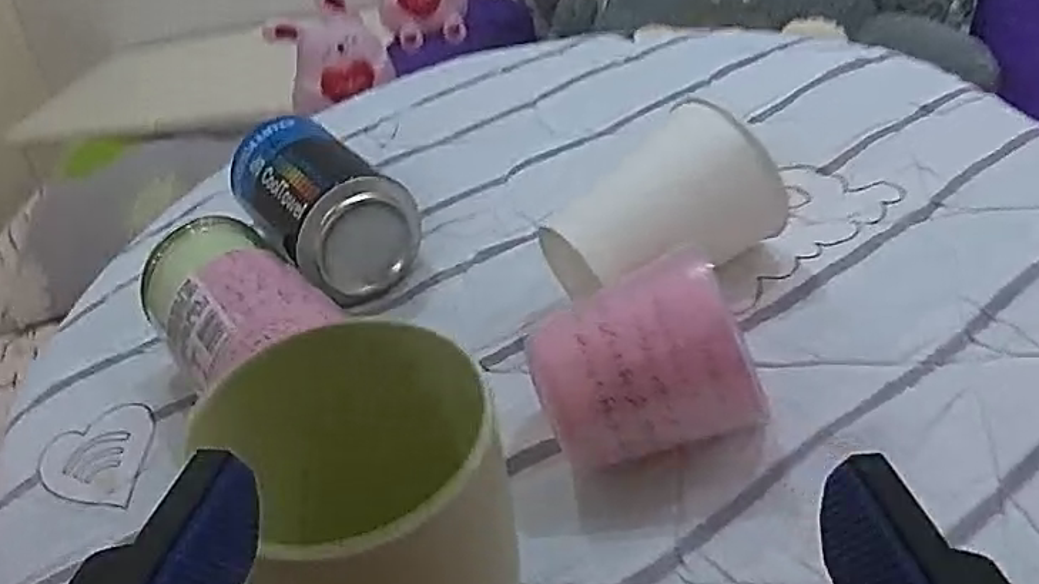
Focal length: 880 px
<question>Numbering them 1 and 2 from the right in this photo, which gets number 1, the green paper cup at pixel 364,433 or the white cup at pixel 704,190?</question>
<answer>the white cup</answer>
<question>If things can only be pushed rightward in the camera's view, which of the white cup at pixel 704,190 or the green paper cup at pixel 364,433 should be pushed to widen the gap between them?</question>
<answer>the white cup</answer>
